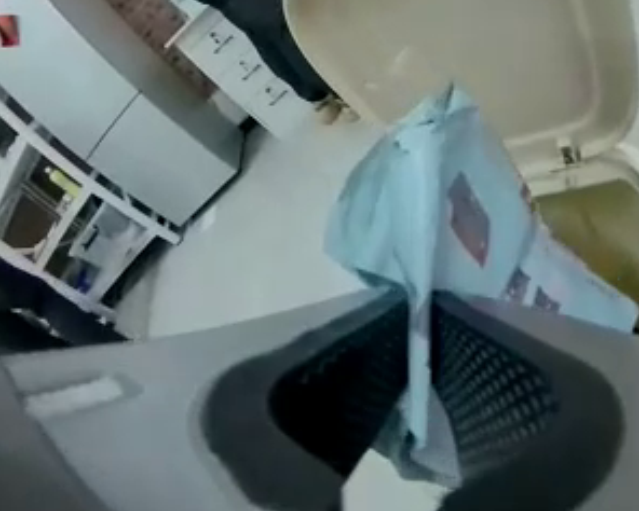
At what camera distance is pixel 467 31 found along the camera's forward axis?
5.18 inches

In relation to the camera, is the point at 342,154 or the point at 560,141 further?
the point at 342,154

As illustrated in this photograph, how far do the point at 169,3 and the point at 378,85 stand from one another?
6.831 ft

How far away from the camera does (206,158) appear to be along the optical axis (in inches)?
65.91

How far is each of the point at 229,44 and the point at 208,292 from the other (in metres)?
1.087

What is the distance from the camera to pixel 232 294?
1.336 meters

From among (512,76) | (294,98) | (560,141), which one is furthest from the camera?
(294,98)

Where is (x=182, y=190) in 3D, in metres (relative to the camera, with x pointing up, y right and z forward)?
(0.314, -0.756, 1.799)

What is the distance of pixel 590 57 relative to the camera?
4.56 inches

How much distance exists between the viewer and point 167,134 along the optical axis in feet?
5.092

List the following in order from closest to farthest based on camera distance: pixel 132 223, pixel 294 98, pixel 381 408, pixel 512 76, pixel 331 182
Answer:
pixel 381 408 → pixel 512 76 → pixel 331 182 → pixel 294 98 → pixel 132 223

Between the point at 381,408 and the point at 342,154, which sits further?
the point at 342,154

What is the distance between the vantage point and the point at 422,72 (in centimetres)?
17.2

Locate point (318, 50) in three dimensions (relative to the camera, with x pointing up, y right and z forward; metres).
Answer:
(0.123, -0.007, 0.175)

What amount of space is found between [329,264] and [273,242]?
0.349 metres

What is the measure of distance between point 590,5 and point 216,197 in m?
1.978

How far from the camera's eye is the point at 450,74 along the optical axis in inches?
6.57

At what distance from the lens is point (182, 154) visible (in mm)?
1637

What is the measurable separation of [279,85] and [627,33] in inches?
62.85

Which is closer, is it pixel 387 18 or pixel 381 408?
pixel 381 408

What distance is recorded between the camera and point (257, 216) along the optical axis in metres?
1.462

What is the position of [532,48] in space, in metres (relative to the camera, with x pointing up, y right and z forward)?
(0.110, 0.115, 0.127)

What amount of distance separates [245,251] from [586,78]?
135.9 centimetres
